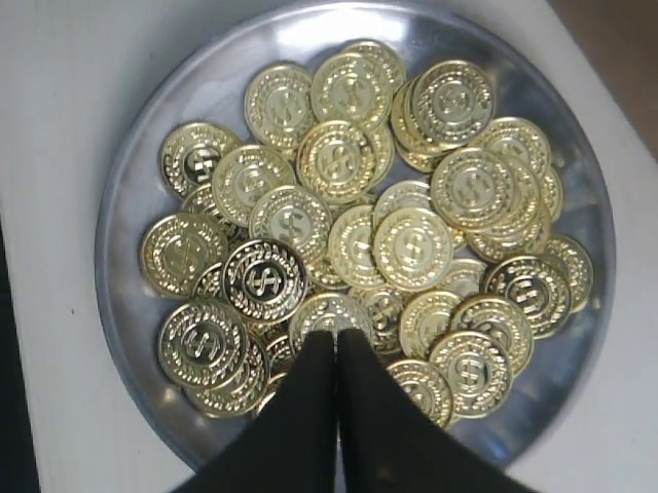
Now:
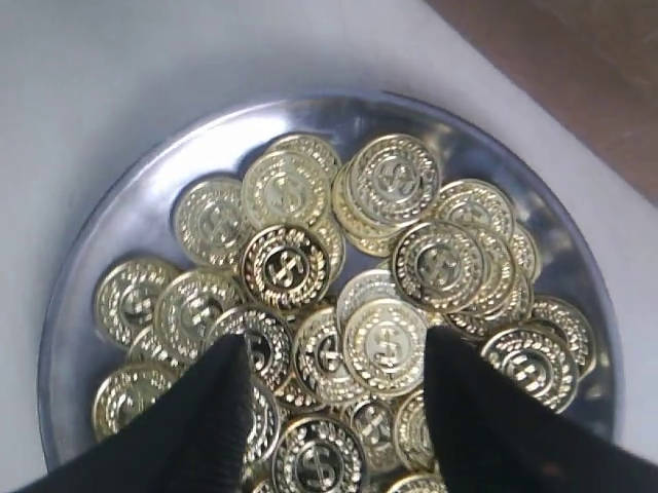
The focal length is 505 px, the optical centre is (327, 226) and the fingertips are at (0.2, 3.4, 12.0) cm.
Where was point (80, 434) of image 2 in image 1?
[128, 263]
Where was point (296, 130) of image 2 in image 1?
[372, 38]
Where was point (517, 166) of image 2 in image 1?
[565, 116]
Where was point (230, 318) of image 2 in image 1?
[280, 194]
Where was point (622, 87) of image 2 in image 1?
out of view
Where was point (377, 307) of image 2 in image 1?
[411, 213]
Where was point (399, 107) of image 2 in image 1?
[472, 35]
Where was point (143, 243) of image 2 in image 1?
[213, 109]
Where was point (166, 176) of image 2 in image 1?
[246, 51]
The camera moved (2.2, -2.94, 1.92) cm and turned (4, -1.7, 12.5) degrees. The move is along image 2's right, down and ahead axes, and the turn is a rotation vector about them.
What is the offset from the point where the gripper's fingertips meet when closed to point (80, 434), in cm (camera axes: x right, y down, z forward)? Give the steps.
Match in image 1: (128, 263)
Lens distortion: small
With the camera's turn undone = (128, 263) rotated by (-4, 1.7, -12.5) degrees = (160, 339)
Disparity in y = 339 - 434 = -95 px
Pixels from centre = 339 - 226 = 113 px
Depth = (focal length · move down - pixels from centre · move ahead) / disparity = (505 · (-2.94) - 113 · 1.92) / (-95) = (-1484.7 - 216.96) / (-95) = -1701.66 / (-95) = 17.9 cm
Right of the camera ≈ -8.6 cm
Down from the camera ≈ 7.3 cm
Offset = (right, down, depth) - fingertips = (-8.6, 7.3, 17.9) - (0.2, 3.4, 12.0) = (-8.8, 3.9, 5.9) cm
Would the fingertips close on that exact spot? no
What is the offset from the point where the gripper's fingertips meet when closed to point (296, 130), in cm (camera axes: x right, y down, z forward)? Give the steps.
Match in image 1: (372, 38)
Lens distortion: small
With the camera's turn undone = (372, 38) rotated by (-4, 1.7, -12.5) degrees = (349, 70)
Disparity in y = 70 - 130 = -60 px
Pixels from centre = 70 - 226 = -156 px
Depth = (focal length · move down - pixels from centre · move ahead) / disparity = (505 · (-2.94) - (-156) · 1.92) / (-60) = (-1484.7 - (-299.52)) / (-60) = -1185.18 / (-60) = 19.8 cm
Right of the camera = (x - centre x) · depth / focal length = (296 - 327) · 19.8 / 505 = -1.2 cm
Down from the camera = (y - centre y) · depth / focal length = (130 - 226) · 19.8 / 505 = -3.8 cm
Offset = (right, down, depth) - fingertips = (-1.2, -3.8, 19.8) - (0.2, 3.4, 12.0) = (-1.4, -7.2, 7.8) cm
Would the fingertips close on that exact spot? no
